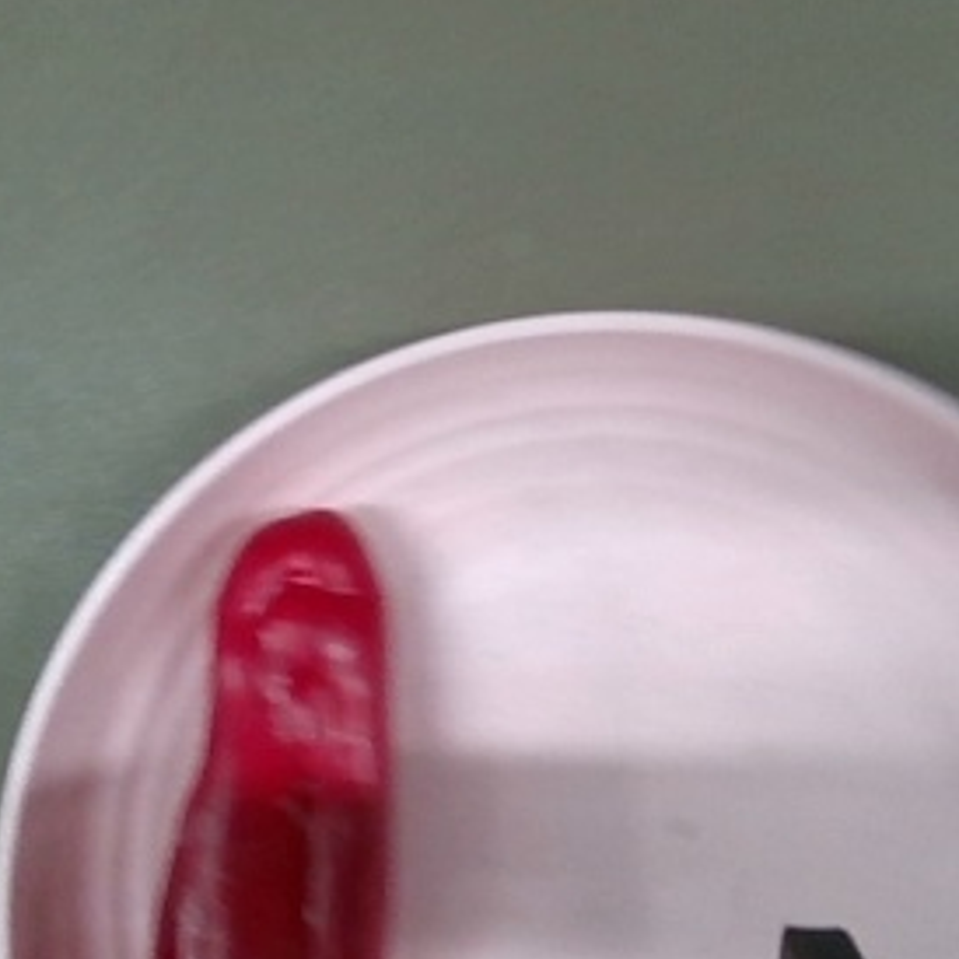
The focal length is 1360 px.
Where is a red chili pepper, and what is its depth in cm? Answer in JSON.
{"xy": [271, 915], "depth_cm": 20.8}
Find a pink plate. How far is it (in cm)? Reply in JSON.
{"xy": [771, 649], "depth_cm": 22.9}
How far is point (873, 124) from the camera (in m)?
0.230
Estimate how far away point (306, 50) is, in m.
0.236
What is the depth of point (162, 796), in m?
0.233
